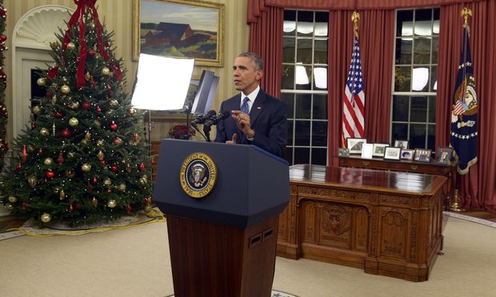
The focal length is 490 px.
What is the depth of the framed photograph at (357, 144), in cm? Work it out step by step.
Edge pixels: (346, 142), (366, 142)
Physical size across the view ≈ 28.4 cm
Apparent size = 366 - 346 = 20 px
Depth = focal length * physical size / apparent size = 490 * 28.4 / 20 = 695.8 cm
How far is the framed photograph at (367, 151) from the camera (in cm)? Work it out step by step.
Edge pixels: (367, 143), (367, 158)
Physical size across the view ≈ 21.5 cm
Apparent size = 158 - 143 = 15 px
Depth = focal length * physical size / apparent size = 490 * 21.5 / 15 = 702.3 cm
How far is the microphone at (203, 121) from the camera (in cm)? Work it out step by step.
Edge pixels: (192, 126), (214, 110)
Physical size across the view ≈ 11.6 cm
Apparent size = sqrt((214 - 192)^2 + (126 - 110)^2) = 27 px
Depth = focal length * physical size / apparent size = 490 * 11.6 / 27 = 210.5 cm
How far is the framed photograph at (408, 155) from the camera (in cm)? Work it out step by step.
Edge pixels: (400, 154), (414, 154)
Physical size across the view ≈ 18.6 cm
Apparent size = 414 - 400 = 14 px
Depth = focal length * physical size / apparent size = 490 * 18.6 / 14 = 651.0 cm
